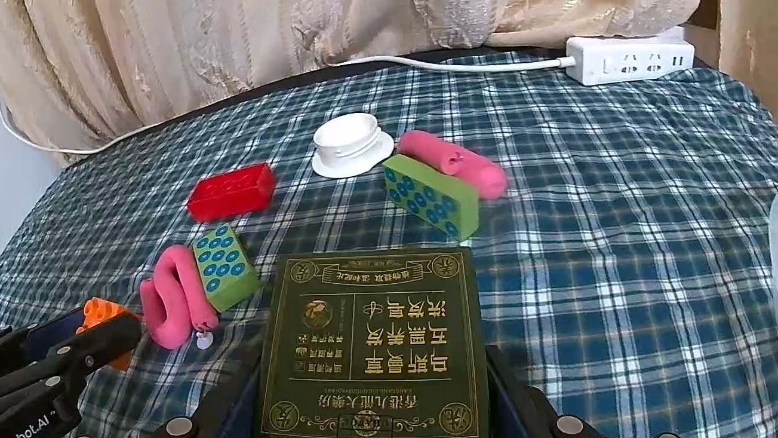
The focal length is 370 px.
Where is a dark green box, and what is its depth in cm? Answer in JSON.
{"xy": [373, 359], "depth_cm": 9.9}
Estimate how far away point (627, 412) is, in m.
0.114
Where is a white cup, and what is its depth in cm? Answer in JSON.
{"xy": [343, 138], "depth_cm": 26.2}
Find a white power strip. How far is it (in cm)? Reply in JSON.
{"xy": [602, 60], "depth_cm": 27.3}
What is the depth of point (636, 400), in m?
0.116
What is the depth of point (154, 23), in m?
0.368
